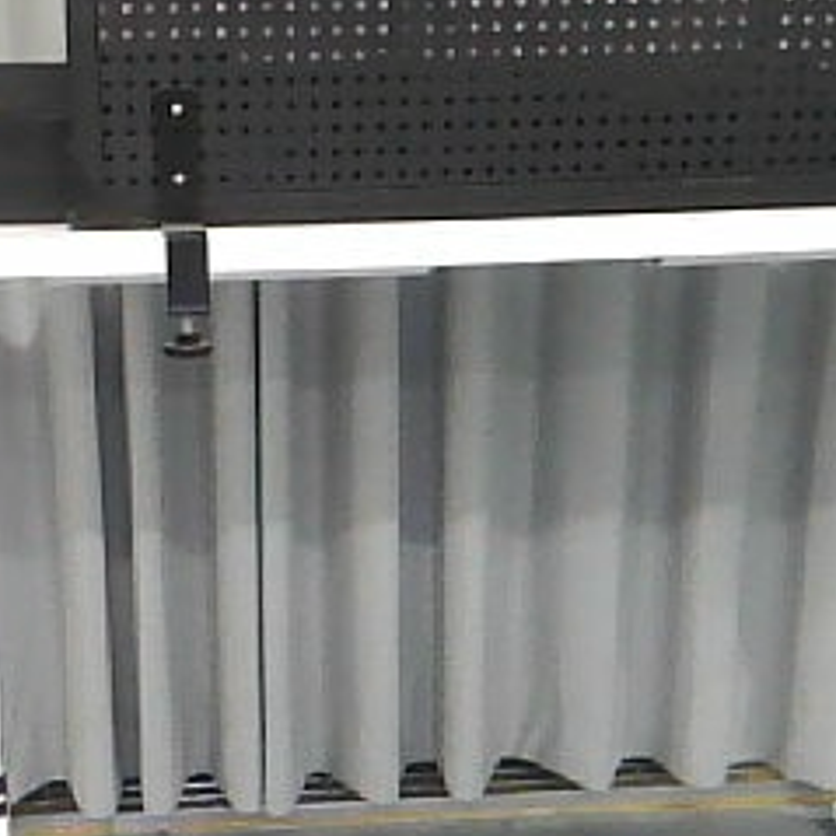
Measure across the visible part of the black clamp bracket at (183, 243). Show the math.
Real size ≈ 17.6 cm
Edges: (174, 88), (190, 354)
Size in pixels = √((190 - 174)² + (354 - 88)²) = 266 px
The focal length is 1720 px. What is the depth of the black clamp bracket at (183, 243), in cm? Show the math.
Distance from the camera = focal length × real size / size in pixels = 1720 × 17.6 / 266 = 113.8 cm
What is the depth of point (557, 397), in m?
2.014
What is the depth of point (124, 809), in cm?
215.1
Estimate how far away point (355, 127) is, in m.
1.189
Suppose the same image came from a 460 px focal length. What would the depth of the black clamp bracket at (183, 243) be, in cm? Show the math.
Distance from the camera = focal length × real size / size in pixels = 460 × 17.6 / 266 = 30.4 cm
